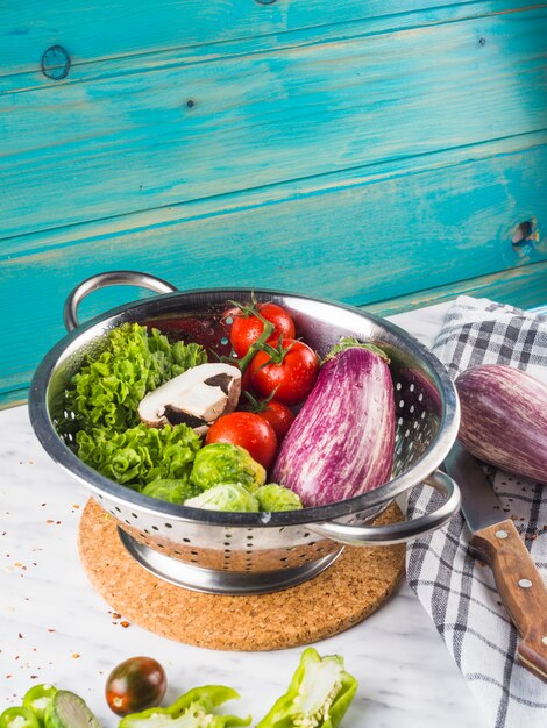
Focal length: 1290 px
**Question:** Say which is more distant from the camera: the sliced green chili pepper at (189, 711) or the mushroom cap at (193, 397).
**Answer:** mushroom cap

**Question:** Sanity check: how long is the mushroom cap at (193, 397) really? Use centimeters. No need to be exact.
**Answer:** 7

**Question:** longest dimension the round cork mat at (239, 613)
Use centimeters. No need to be exact.
**Answer:** 17

**Question:** What depth would a depth sensor at the camera report for the round cork mat at (239, 613)? Use centimeters. No need to be exact.
**Answer:** 72

**Question:** Find the distance between the curly green lettuce at (125, 377) and the camera. Use centimeters. No need to be exact.
**Answer:** 80

